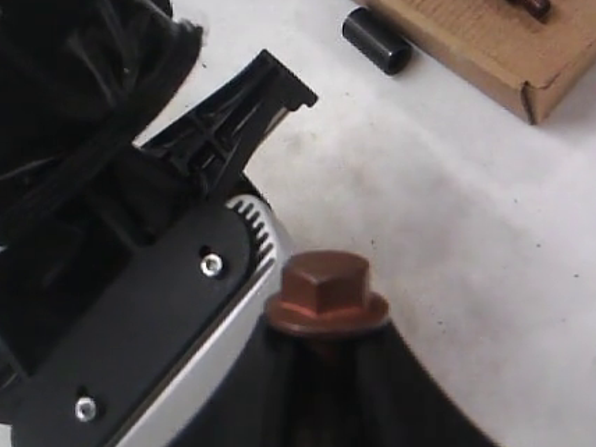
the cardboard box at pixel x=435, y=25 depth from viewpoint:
278 millimetres
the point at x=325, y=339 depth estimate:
102 millimetres
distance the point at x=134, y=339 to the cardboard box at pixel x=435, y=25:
183 millimetres
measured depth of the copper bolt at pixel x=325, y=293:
104 millimetres
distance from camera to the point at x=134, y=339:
167 millimetres
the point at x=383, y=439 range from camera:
83 millimetres
